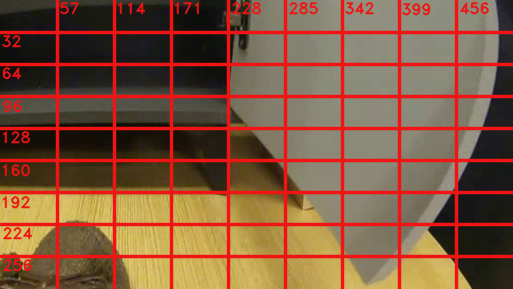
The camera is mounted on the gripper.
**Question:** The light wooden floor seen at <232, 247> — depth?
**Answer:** Roughly 346 millimeters from the viewpoint.

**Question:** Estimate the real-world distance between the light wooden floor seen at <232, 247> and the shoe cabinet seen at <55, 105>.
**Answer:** Approximately 275 millimeters.

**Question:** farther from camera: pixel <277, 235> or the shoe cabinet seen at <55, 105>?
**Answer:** Pixel <277, 235>.

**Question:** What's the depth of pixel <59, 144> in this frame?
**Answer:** Looks like 443 millimeters.

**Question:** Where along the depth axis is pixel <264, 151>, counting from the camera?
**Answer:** About 582 millimeters from the camera.

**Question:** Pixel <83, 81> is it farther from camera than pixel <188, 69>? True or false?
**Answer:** false

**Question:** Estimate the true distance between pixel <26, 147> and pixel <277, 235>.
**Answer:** About 427 millimeters.

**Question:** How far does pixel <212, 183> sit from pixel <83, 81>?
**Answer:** Roughly 245 millimeters.

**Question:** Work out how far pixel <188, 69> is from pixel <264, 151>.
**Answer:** It's about 214 millimeters.

